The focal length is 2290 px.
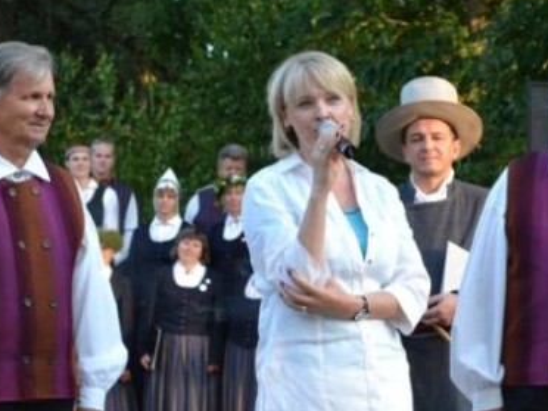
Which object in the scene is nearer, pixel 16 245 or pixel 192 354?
pixel 16 245

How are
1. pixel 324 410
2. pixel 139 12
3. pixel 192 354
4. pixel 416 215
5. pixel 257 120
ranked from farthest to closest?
1. pixel 139 12
2. pixel 257 120
3. pixel 192 354
4. pixel 416 215
5. pixel 324 410

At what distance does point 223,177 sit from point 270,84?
9.17 m

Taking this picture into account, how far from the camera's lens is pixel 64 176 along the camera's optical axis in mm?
6096

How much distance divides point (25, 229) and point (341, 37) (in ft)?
71.8

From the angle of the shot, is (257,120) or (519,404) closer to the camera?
(519,404)

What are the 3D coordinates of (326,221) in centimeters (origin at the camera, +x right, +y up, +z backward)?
(13, -4, -573)

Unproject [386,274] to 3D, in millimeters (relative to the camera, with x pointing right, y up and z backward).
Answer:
(288, -177, -5858)

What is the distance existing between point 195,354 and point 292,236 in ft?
31.3

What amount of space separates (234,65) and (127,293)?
715cm

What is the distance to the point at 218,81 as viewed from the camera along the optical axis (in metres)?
21.9

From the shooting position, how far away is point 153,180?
62.4 feet

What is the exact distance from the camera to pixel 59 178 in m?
6.07

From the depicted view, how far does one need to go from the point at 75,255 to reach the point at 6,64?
1.78 ft

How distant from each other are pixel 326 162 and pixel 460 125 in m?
2.26

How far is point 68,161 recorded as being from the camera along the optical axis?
593 inches

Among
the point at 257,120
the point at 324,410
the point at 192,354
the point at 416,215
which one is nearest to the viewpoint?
the point at 324,410

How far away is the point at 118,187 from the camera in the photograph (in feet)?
52.4

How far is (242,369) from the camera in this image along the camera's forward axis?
15.2 metres

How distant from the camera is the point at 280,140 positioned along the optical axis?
596cm

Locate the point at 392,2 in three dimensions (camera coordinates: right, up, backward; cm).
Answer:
(150, 258, -2904)

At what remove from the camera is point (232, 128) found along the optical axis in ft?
69.9

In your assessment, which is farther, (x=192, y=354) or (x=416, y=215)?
(x=192, y=354)
